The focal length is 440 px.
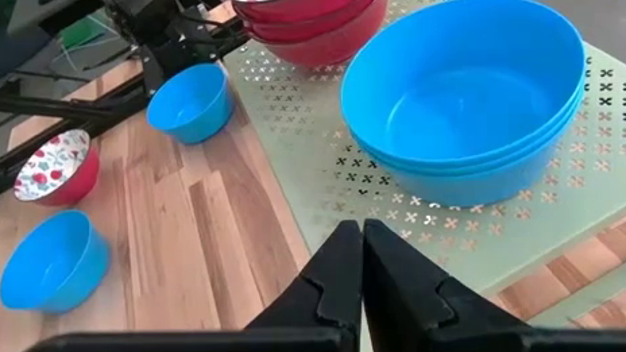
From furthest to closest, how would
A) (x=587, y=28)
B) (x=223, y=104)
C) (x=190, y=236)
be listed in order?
(x=587, y=28)
(x=223, y=104)
(x=190, y=236)

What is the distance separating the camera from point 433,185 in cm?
20.4

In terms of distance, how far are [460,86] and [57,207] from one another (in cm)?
59.0

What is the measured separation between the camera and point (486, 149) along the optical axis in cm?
22.5

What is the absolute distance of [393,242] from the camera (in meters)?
0.089

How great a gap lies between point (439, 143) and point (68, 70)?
323.1cm

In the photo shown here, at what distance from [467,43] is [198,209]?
0.365m

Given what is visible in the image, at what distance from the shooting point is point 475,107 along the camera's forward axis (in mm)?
245

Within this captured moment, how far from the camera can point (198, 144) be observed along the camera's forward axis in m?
0.591

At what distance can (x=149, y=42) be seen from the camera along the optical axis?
2.115ft

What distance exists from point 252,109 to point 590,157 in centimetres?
24.1

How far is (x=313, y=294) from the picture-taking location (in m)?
0.068

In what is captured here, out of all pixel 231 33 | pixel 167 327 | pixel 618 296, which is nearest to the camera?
pixel 618 296

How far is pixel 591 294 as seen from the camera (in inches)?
12.18

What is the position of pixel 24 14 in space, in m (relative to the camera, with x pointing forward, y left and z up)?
(1.048, 0.694, 0.390)

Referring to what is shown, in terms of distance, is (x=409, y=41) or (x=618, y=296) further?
(x=618, y=296)

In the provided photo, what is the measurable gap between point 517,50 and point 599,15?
1645 millimetres

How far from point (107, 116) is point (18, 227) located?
204mm

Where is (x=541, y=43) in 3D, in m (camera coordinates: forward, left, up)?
(0.220, -0.118, 0.068)

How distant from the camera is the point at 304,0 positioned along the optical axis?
273 mm

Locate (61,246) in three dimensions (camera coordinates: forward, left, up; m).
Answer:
(0.541, 0.308, -0.086)

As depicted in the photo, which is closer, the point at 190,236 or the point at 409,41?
the point at 409,41

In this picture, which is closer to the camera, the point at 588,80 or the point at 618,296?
the point at 588,80
